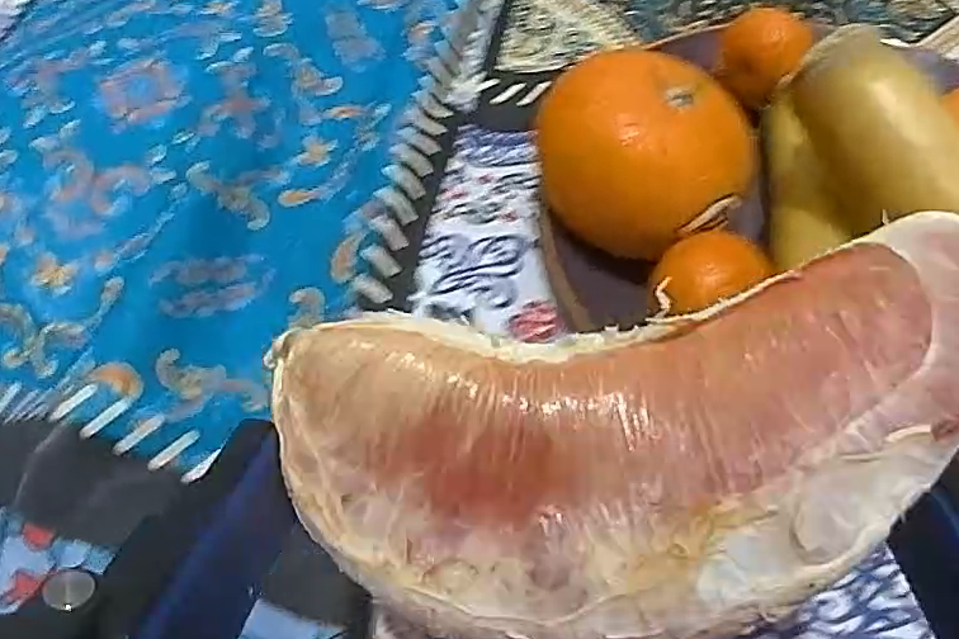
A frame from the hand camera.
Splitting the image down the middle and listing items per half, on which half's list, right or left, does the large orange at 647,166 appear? right
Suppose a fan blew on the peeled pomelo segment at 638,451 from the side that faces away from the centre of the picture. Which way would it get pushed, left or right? left
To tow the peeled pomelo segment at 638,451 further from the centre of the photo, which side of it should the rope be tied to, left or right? right
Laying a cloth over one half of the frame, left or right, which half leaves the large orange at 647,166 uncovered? left
